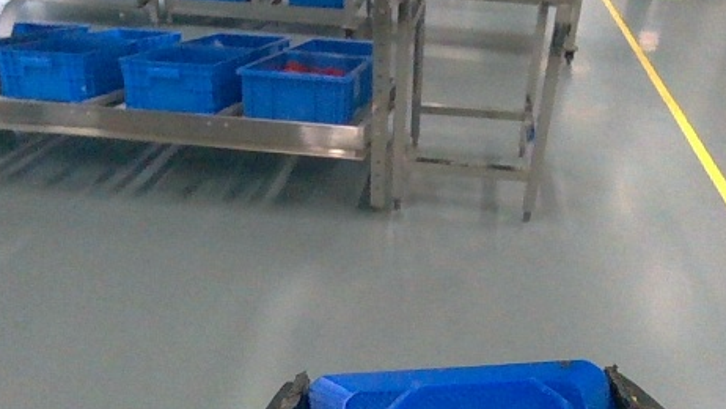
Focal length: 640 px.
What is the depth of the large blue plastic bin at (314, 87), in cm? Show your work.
Real size ≈ 35.7 cm
Edge pixels: (243, 82), (359, 91)
Apparent size = √((359 − 243)² + (91 − 82)²) = 116 px
Depth = focal length × real size / apparent size = 640 × 35.7 / 116 = 197.0 cm
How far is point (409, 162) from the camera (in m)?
2.21
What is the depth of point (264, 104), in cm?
198.0
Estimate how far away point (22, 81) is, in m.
2.10
